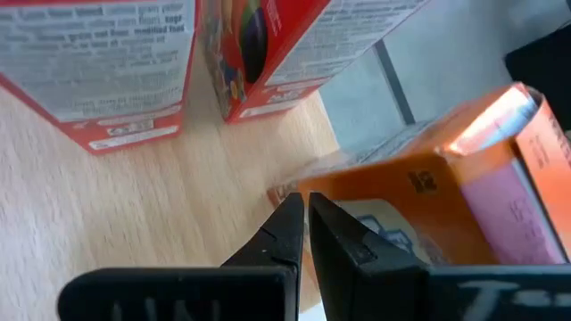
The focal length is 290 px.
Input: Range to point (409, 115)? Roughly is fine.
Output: 155 centimetres
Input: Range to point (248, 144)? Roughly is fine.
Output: 17 centimetres
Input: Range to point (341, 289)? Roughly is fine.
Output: 7 centimetres
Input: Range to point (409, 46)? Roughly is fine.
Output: 164 centimetres
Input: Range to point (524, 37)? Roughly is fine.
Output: 207 centimetres
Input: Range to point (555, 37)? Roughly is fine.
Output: 169 centimetres
